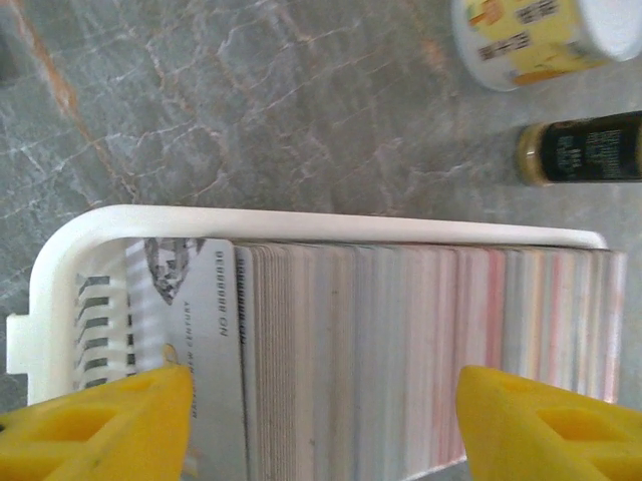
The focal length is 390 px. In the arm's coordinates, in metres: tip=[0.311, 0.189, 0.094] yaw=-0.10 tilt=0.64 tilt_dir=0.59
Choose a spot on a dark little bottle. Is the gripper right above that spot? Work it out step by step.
Dark little bottle: pixel (582, 150)
Going straight down, the gripper lands at: (287, 355)
Offset right in the picture ≈ 0.177 m
Offset up in the picture ≈ 0.074 m
Picture right, in the arm's axes = (cos(yaw), sin(yaw)) = (cos(-0.10), sin(-0.10)) = (0.995, -0.100)
Picture up, in the arm's axes = (-sin(yaw), cos(yaw)) = (0.100, 0.995)
Move = offset right × picture right + offset up × picture up = 0.177 × (0.995, -0.100) + 0.074 × (0.100, 0.995) = (0.184, 0.056) m
Goal = tip + move = (0.311, 0.189) + (0.184, 0.056) = (0.495, 0.245) m
Distance to move = √(0.184² + 0.056²) = 0.192 m
Lined up (within 0.02 m)? 0.192 ≥ 0.02, so no
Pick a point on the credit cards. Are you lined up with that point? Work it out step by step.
Credit cards: pixel (401, 351)
Going straight down, the gripper lands at: (287, 355)
Offset right in the picture ≈ 0.042 m
Offset up in the picture ≈ -0.006 m
Picture right, in the arm's axes = (cos(yaw), sin(yaw)) = (cos(-0.10), sin(-0.10)) = (0.995, -0.100)
Picture up, in the arm's axes = (-sin(yaw), cos(yaw)) = (0.100, 0.995)
Move = offset right × picture right + offset up × picture up = 0.042 × (0.995, -0.100) + (-0.006) × (0.100, 0.995) = (0.041, -0.010) m
Goal = tip + move = (0.311, 0.189) + (0.041, -0.010) = (0.352, 0.179) m
Distance to move = √(0.041² + (-0.010)²) = 0.042 m
Lined up (within 0.02 m)? 0.042 ≥ 0.02, so no
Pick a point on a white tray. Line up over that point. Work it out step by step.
White tray: pixel (302, 223)
Going straight down, the gripper lands at: (287, 355)
Offset right in the picture ≈ 0.011 m
Offset up in the picture ≈ 0.037 m
Picture right, in the arm's axes = (cos(yaw), sin(yaw)) = (cos(-0.10), sin(-0.10)) = (0.995, -0.100)
Picture up, in the arm's axes = (-sin(yaw), cos(yaw)) = (0.100, 0.995)
Move = offset right × picture right + offset up × picture up = 0.011 × (0.995, -0.100) + 0.037 × (0.100, 0.995) = (0.015, 0.036) m
Goal = tip + move = (0.311, 0.189) + (0.015, 0.036) = (0.326, 0.225) m
Distance to move = √(0.015² + 0.036²) = 0.039 m
Lined up already (within 0.02 m)? 0.039 ≥ 0.02, so no
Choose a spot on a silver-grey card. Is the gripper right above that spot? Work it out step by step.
Silver-grey card: pixel (196, 332)
Going straight down, the gripper lands at: (287, 355)
Offset right in the picture ≈ -0.023 m
Offset up in the picture ≈ 0.006 m
Picture right, in the arm's axes = (cos(yaw), sin(yaw)) = (cos(-0.10), sin(-0.10)) = (0.995, -0.100)
Picture up, in the arm's axes = (-sin(yaw), cos(yaw)) = (0.100, 0.995)
Move = offset right × picture right + offset up × picture up = -0.023 × (0.995, -0.100) + 0.006 × (0.100, 0.995) = (-0.022, 0.008) m
Goal = tip + move = (0.311, 0.189) + (-0.022, 0.008) = (0.289, 0.197) m
Distance to move = √((-0.022)² + 0.008²) = 0.023 m
Lined up (within 0.02 m)? 0.023 ≥ 0.02, so no
